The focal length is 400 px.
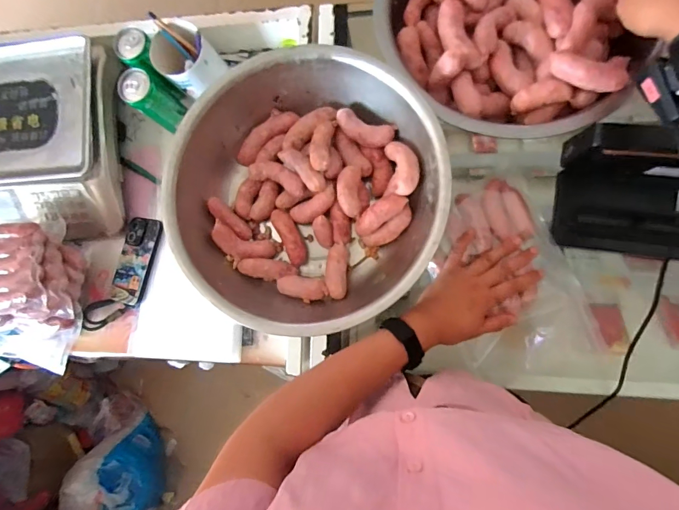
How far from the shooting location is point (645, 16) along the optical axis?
0.408 m

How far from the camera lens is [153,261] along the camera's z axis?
708 mm

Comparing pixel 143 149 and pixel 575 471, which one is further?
pixel 143 149

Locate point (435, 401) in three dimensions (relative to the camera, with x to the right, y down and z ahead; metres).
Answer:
(0.106, 0.160, 0.438)

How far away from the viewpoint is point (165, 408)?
1.606 m

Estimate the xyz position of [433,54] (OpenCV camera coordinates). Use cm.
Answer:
(13.1, -27.7, 55.1)

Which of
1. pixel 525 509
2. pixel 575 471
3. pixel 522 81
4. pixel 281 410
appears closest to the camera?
pixel 525 509

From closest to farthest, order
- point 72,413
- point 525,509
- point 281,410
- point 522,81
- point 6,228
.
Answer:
1. point 525,509
2. point 281,410
3. point 522,81
4. point 6,228
5. point 72,413

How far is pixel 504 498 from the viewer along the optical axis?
0.236 metres

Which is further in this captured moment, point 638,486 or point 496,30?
point 496,30

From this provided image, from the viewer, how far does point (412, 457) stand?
0.311 meters

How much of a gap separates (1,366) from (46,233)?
1.089ft

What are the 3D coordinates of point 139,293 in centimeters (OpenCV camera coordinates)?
(-35.3, 6.8, 70.1)

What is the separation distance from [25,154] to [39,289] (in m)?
0.247

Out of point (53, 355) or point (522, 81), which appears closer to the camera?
point (522, 81)

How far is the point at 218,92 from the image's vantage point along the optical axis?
0.546 meters

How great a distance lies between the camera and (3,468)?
1227 millimetres

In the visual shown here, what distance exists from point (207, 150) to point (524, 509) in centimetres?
55.1

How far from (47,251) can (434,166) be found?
627mm

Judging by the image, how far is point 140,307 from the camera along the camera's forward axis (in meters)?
0.705

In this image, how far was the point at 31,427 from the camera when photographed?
128.3cm

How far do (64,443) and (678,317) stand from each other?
177.6cm

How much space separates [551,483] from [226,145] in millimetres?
565
